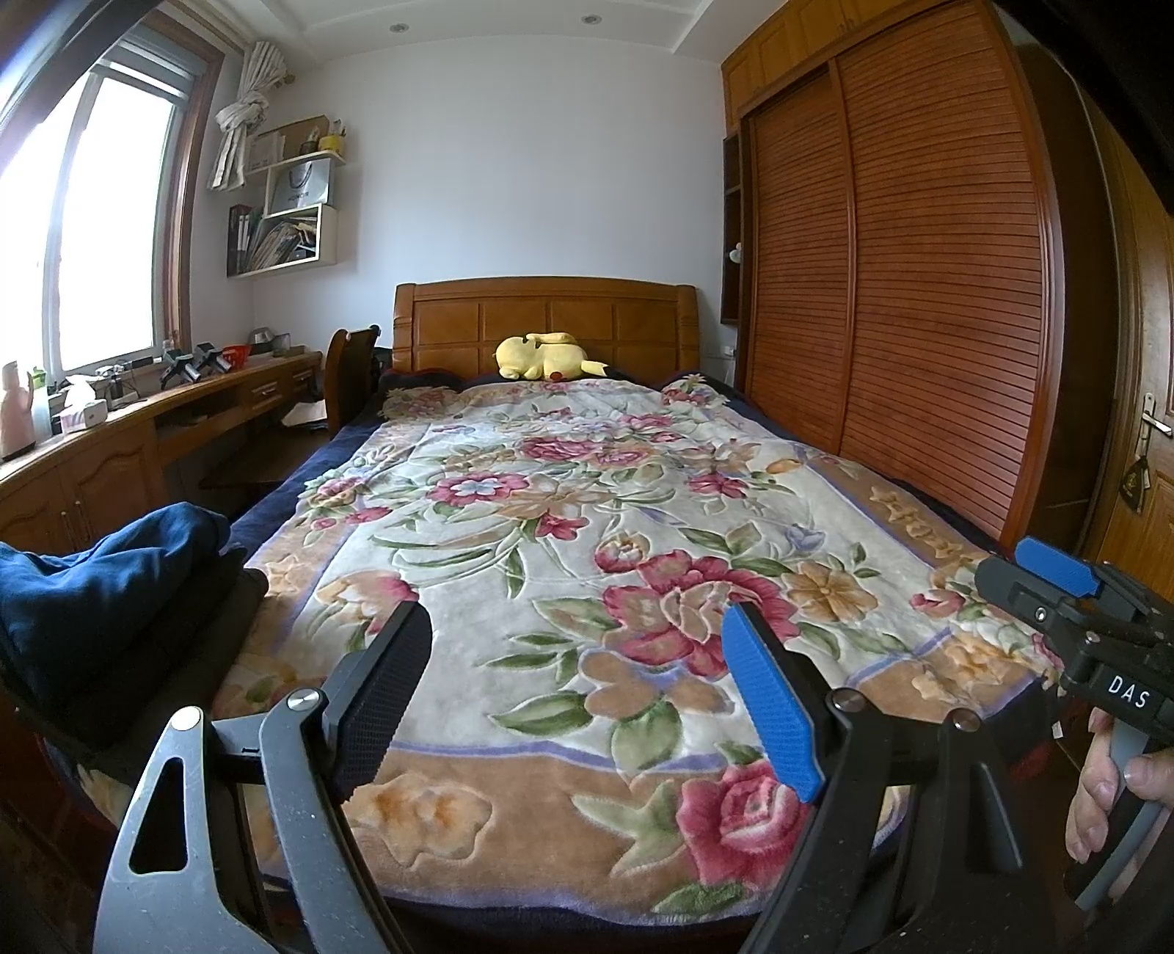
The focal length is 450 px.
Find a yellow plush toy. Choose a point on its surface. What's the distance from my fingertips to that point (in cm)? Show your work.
Where the fingertips would meet: pixel (572, 612), depth: about 13.1 cm
Yellow plush toy: pixel (552, 356), depth: about 180.6 cm
Ahead = object depth - fingertip depth = 180.6 - 13.1 = 167.5 cm
Right of the fingertips: about -8.8 cm
Down from the fingertips: about -60.1 cm
Total distance = sqrt(ahead^2 + right^2 + down^2) = sqrt(167.5^2 + (-8.8)^2 + (-60.1)^2) = 178.2 cm
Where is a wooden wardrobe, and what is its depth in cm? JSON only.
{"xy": [902, 339], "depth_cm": 86.0}
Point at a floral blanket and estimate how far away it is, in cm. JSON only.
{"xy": [577, 534], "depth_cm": 72.5}
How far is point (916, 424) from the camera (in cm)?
85.6
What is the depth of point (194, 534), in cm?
36.1
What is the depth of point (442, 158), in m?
1.59
